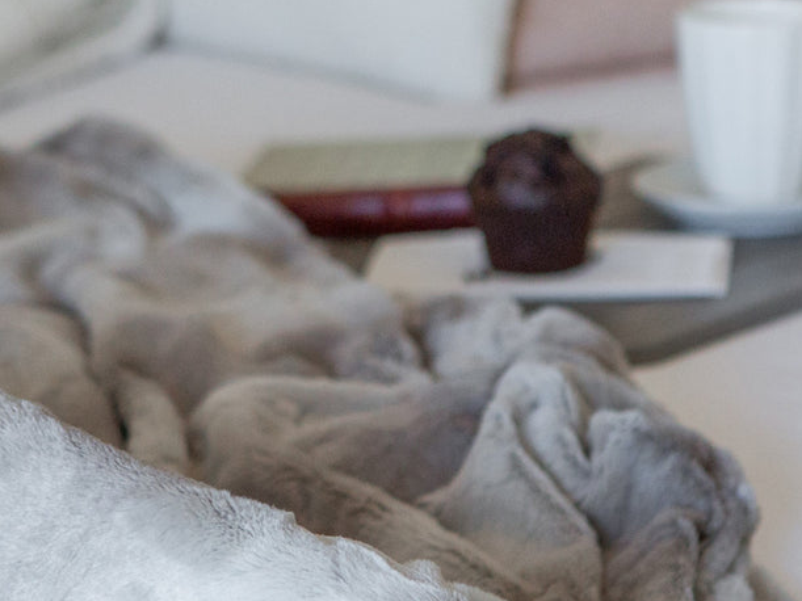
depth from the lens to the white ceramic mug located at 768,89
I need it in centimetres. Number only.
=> 173.7
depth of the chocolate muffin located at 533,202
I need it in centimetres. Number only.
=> 163.9
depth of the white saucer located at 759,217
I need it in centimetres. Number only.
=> 172.9
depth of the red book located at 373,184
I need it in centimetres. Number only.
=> 179.6
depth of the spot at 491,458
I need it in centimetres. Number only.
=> 138.7
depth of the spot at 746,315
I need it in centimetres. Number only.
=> 163.0
